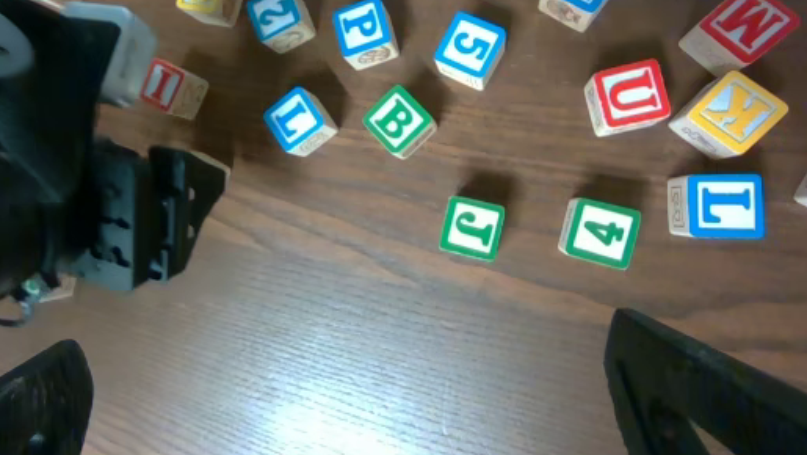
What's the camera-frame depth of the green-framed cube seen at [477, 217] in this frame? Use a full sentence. The depth of the green-framed cube seen at [477, 217] is 10.8 in.
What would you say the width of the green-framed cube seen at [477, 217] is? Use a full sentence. The estimated width of the green-framed cube seen at [477, 217] is 1.2 in.
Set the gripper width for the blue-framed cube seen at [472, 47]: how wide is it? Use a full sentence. A gripper closing on the blue-framed cube seen at [472, 47] needs an opening of about 1.3 in.
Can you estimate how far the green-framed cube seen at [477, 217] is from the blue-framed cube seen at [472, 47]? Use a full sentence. A string stretched from the blue-framed cube seen at [472, 47] to the green-framed cube seen at [477, 217] would measure 3.7 in.
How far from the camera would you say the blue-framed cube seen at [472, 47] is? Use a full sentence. The z-distance from the camera to the blue-framed cube seen at [472, 47] is 11.0 in.
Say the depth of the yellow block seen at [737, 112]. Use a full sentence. The camera is separated from the yellow block seen at [737, 112] by 9.4 in.
